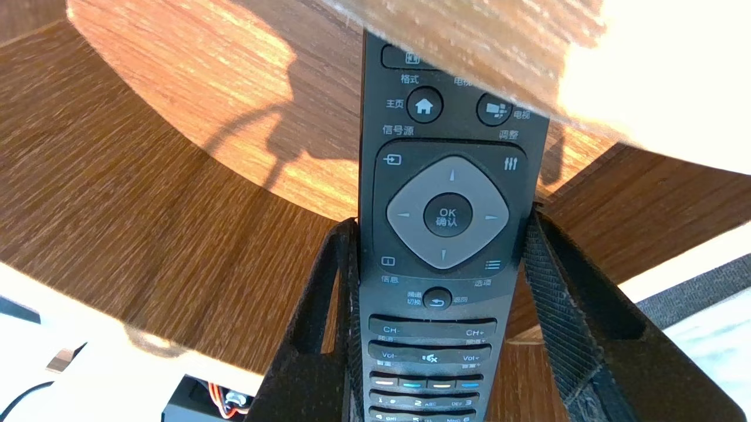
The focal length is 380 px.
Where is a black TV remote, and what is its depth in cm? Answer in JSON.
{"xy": [452, 145], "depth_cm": 9.3}
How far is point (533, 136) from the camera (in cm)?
9.3
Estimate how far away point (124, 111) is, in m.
0.19
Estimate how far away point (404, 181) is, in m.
0.10
